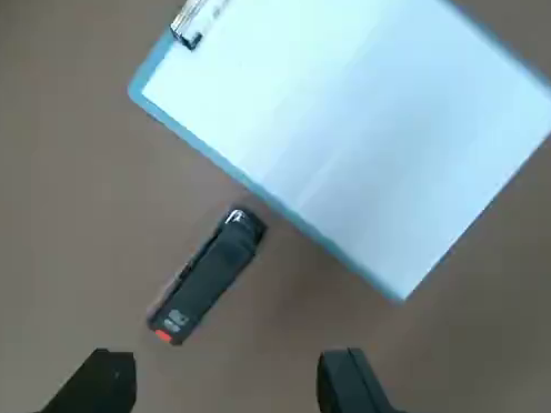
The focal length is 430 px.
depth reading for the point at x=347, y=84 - 0.37 m
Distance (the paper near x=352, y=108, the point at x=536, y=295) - 0.24 m
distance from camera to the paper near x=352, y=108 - 0.37 m
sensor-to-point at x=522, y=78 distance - 0.37 m
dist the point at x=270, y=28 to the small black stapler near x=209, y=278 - 0.21 m
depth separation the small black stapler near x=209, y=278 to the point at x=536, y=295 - 0.08 m
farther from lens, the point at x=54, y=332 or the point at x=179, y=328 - the point at x=54, y=332
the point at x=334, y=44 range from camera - 0.36 m
